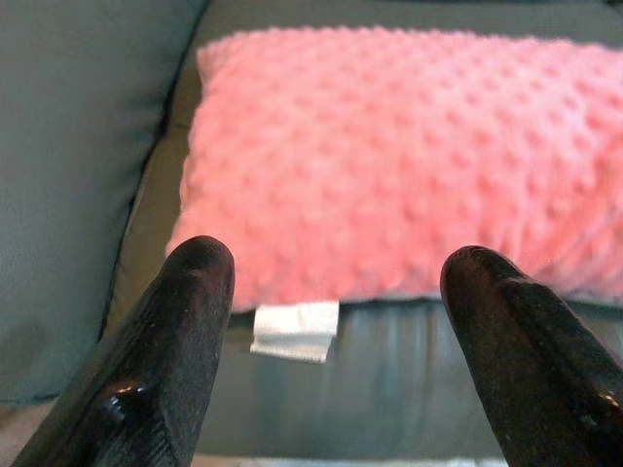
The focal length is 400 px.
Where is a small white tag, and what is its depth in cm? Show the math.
Pixel: (295, 330)
Edges: (253, 324), (335, 333)
Span in pixels = sqrt((335 - 253)^2 + (333 - 324)^2) = 82 px
Physical span: about 4.5 cm
Depth = focal length * physical span / span in pixels = 400 * 4.5 / 82 = 22.0 cm
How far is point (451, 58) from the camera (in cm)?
24.8
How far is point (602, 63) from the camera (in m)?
0.251
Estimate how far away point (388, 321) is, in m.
0.278
